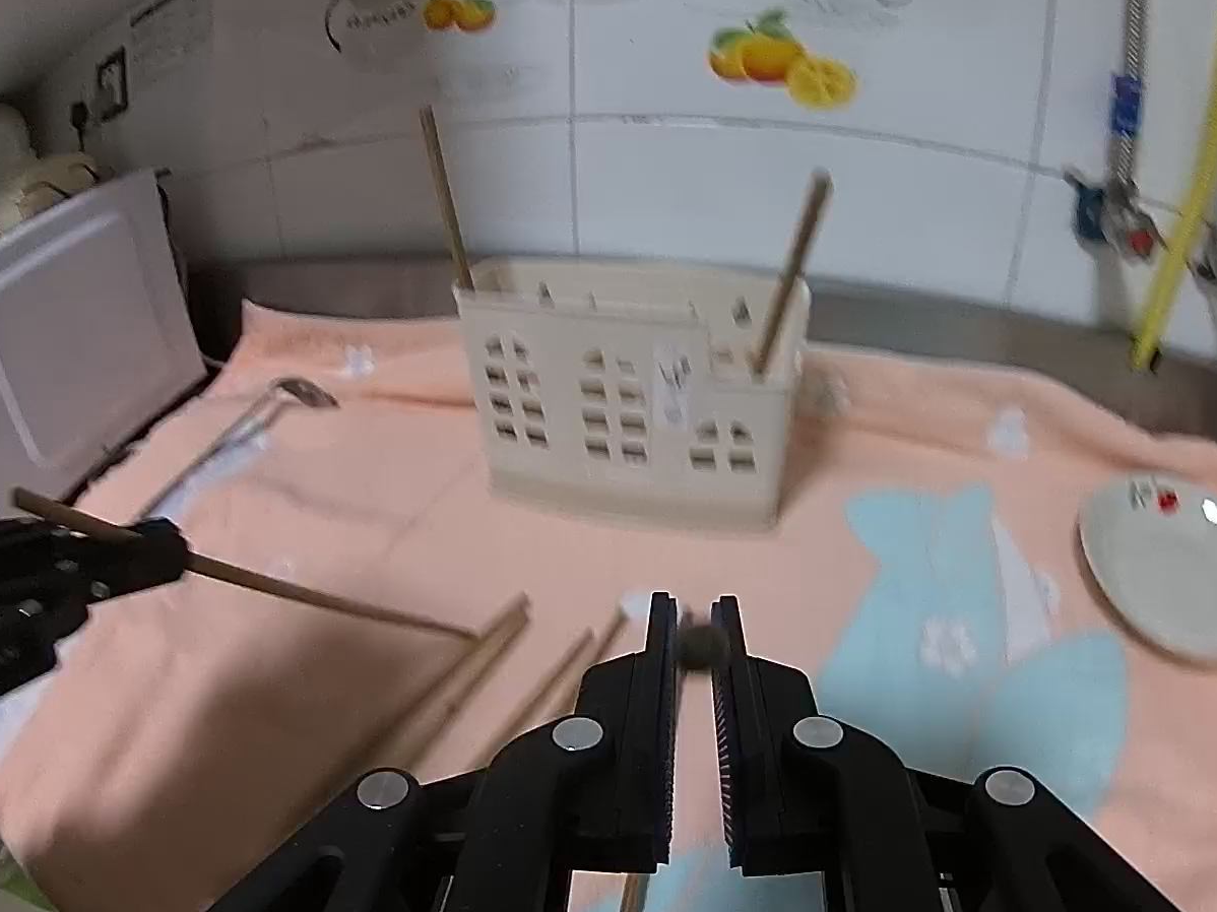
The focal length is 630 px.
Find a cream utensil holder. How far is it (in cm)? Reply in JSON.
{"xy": [637, 402], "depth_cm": 33.7}
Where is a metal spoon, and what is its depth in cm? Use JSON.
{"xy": [251, 417], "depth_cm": 44.2}
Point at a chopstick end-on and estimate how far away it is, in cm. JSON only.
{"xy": [322, 595], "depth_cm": 31.4}
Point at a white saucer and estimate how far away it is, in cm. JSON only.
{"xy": [1186, 570], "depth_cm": 33.0}
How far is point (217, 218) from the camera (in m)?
0.504
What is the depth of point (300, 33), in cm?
37.8
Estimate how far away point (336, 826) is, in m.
0.051
